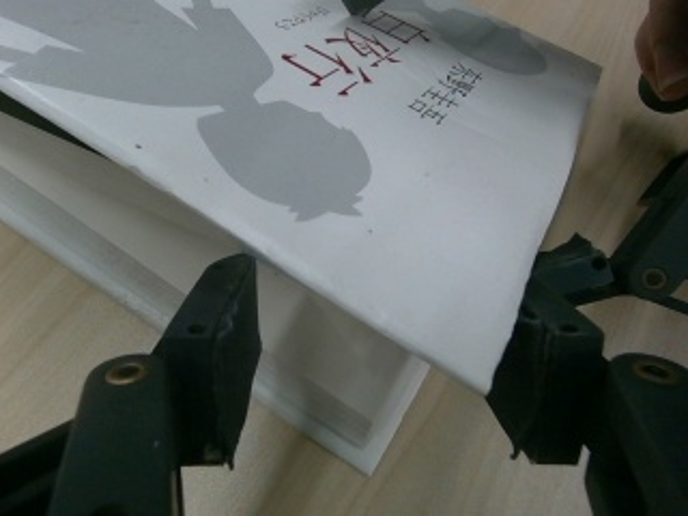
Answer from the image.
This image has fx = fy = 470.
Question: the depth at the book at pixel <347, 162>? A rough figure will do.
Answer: 8 centimeters

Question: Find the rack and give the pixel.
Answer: not in frame

